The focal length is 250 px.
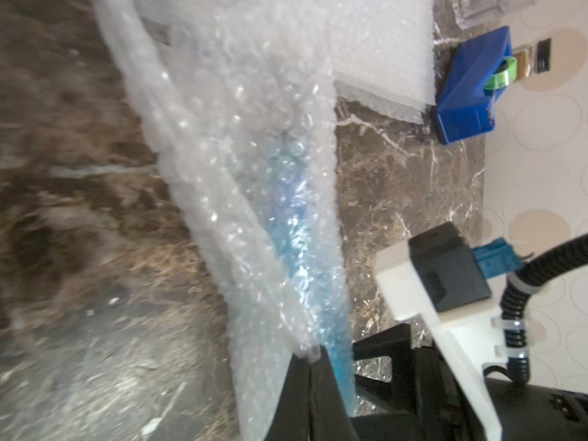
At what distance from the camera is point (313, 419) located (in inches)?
2.47

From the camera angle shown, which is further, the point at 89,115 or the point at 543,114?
the point at 543,114

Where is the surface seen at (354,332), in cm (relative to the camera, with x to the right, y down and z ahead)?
(6.3, 10.9, 25.3)

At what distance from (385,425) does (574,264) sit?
10.8 cm

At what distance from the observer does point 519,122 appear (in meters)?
0.52

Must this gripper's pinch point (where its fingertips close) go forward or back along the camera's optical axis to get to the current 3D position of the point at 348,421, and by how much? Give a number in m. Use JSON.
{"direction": "back", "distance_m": 0.034}

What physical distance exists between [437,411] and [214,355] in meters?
0.13

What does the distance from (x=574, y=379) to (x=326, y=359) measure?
0.82 meters

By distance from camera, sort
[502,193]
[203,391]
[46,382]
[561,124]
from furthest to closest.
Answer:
[502,193] → [561,124] → [203,391] → [46,382]

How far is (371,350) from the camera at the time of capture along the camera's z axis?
181 millimetres

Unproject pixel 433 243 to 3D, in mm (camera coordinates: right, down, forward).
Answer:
(66, 10, 112)

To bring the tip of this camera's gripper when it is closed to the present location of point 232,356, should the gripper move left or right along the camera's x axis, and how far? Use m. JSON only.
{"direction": "left", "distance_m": 0.045}

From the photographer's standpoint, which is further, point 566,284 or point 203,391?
point 566,284

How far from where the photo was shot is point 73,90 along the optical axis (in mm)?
111

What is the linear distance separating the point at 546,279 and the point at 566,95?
2.050ft

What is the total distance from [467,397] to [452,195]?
378mm

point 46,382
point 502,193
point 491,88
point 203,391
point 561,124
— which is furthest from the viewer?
point 502,193

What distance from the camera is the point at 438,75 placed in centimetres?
34.6

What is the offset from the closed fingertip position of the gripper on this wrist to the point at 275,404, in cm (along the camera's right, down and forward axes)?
(-1.6, 5.3, 5.4)

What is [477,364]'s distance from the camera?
12.1 cm

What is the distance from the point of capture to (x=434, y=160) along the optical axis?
0.35m

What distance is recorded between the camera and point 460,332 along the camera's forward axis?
0.12 metres

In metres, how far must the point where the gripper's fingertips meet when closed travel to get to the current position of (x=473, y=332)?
0.09

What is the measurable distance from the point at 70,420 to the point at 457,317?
18.1 cm

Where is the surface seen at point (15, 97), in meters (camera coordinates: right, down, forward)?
(-0.106, -0.044, 0.101)

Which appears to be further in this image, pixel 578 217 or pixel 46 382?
pixel 578 217

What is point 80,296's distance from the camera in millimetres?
117
